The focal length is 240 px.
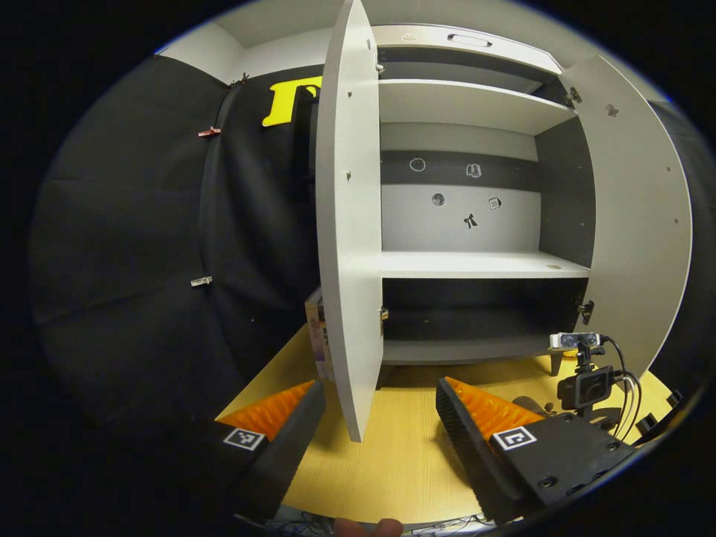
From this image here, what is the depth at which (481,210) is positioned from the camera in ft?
2.001

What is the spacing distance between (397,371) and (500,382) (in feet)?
0.886

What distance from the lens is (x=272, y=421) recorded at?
91 mm

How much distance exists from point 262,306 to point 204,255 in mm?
348

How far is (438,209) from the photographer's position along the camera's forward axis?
0.636 metres

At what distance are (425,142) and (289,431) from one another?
0.752m

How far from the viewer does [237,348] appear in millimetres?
907

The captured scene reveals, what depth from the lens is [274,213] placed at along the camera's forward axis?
91.0 cm

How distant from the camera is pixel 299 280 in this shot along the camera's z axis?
3.141ft

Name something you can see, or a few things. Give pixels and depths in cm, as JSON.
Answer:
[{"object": "small box", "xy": [318, 335], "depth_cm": 56.9}]

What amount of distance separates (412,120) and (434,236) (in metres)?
0.409

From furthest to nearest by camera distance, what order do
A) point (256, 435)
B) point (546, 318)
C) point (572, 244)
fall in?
point (546, 318) → point (572, 244) → point (256, 435)

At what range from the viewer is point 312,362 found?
25.09 inches

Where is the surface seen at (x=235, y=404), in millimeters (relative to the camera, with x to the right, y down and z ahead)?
(-303, 362, 425)

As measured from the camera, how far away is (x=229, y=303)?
88.8cm

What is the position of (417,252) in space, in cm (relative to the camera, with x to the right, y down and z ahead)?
(15.4, -4.8, 60.8)

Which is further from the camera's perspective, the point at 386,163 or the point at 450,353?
the point at 386,163

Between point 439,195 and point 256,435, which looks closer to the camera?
point 256,435
